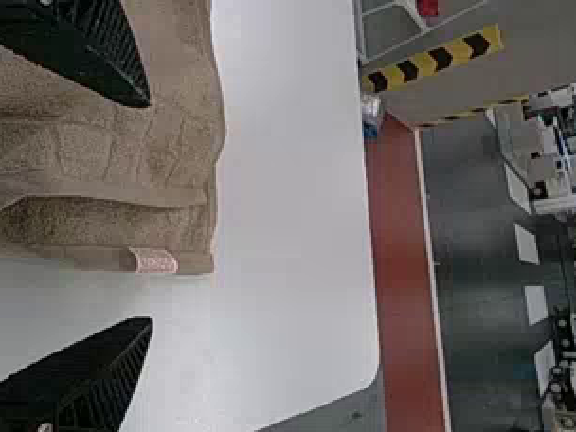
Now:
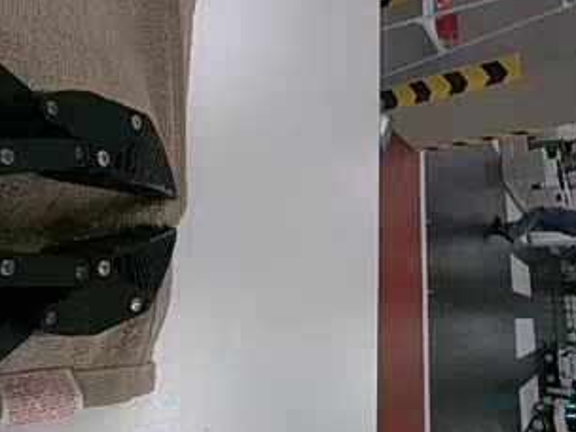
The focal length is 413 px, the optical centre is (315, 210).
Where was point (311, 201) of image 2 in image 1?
[309, 155]
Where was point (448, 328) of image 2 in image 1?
[456, 299]
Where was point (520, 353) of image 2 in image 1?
[532, 320]
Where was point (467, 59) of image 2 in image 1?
[450, 34]
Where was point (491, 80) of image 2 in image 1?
[475, 52]
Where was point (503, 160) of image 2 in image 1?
[499, 131]
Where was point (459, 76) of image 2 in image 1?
[444, 52]
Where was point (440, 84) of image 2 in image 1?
[426, 61]
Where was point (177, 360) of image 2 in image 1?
[223, 260]
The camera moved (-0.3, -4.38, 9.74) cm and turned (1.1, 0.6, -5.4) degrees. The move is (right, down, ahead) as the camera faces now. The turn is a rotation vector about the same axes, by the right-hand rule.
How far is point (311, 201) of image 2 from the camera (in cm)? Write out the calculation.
In image 1: (309, 155)
Lens distortion: small
Without the rotation = (309, 155) rotated by (-1.1, -0.6, 5.4) degrees = (310, 163)
Shift in y = 163 - 201 = -38 px
Pixels from centre = 163 - 210 = -47 px
Depth = (focal length * move down - pixels from centre * move ahead) / shift = (413 * (-4.38) - (-47) * 9.74) / (-38) = (-1808.94 - (-457.78)) / (-38) = -1351.16 / (-38) = 35.6 cm
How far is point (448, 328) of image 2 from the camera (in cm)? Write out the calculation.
In image 1: (456, 299)
Lens distortion: small
Without the rotation = (456, 299) rotated by (-1.1, -0.6, 5.4) degrees = (442, 320)
Shift in y = 320 - 328 = -8 px, too small to triangulate
Depth: about 332.6 cm
